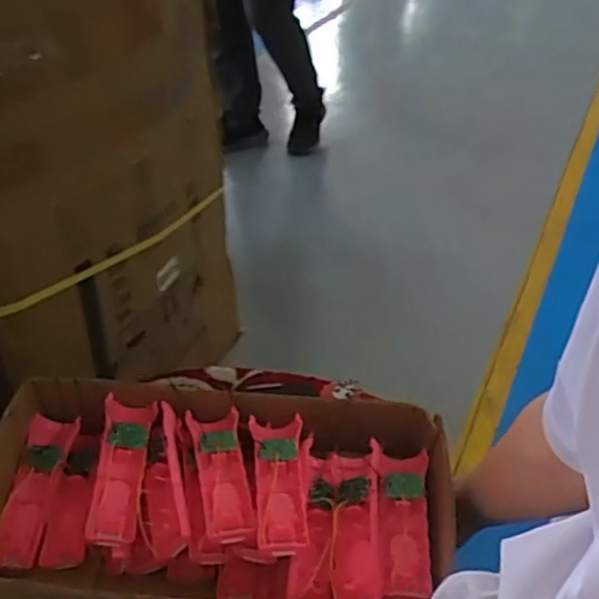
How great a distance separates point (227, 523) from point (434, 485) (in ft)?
0.65

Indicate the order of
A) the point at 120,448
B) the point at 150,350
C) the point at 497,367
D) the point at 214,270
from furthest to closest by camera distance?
the point at 497,367
the point at 214,270
the point at 150,350
the point at 120,448

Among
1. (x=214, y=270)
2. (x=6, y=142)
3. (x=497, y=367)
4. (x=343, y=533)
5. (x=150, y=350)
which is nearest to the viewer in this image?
(x=343, y=533)

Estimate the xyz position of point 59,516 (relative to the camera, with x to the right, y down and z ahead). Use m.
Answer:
(-0.243, 0.220, 0.690)

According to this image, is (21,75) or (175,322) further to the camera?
(175,322)

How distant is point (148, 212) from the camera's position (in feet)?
3.55

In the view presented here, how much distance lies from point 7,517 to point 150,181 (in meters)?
0.54

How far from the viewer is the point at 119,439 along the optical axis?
2.254ft

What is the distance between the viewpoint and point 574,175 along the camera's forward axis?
1982 millimetres

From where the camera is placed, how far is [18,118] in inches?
31.87

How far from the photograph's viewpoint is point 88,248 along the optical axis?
41.21 inches

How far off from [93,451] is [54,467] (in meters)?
0.04

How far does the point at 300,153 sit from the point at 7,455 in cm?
238.1

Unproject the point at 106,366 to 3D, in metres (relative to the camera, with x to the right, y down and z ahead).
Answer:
(-0.289, 0.100, 1.024)

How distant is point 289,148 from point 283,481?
2398 mm

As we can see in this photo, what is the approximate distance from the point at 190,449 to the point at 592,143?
184.8 cm

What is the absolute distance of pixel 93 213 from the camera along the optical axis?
3.286 feet

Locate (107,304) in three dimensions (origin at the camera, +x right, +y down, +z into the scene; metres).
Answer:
(-0.283, 0.008, 1.009)

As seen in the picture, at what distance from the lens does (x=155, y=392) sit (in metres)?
0.73

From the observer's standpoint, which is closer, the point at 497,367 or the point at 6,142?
the point at 6,142

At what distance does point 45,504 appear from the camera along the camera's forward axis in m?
0.69

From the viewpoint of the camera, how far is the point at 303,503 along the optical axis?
61.9 centimetres

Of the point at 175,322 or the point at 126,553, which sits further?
the point at 175,322
